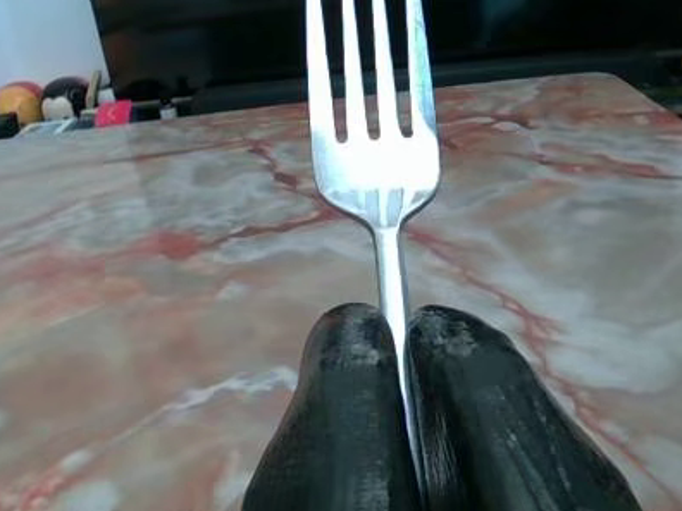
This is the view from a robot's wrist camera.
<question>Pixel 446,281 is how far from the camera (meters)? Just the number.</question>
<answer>0.406</answer>
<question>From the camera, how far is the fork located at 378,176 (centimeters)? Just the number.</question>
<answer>13.1</answer>
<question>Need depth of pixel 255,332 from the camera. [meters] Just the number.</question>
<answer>0.379</answer>
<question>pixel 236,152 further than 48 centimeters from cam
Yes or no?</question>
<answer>Yes</answer>
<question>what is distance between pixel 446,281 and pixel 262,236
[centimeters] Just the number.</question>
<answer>14.7</answer>
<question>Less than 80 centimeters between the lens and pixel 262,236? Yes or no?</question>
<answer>Yes</answer>
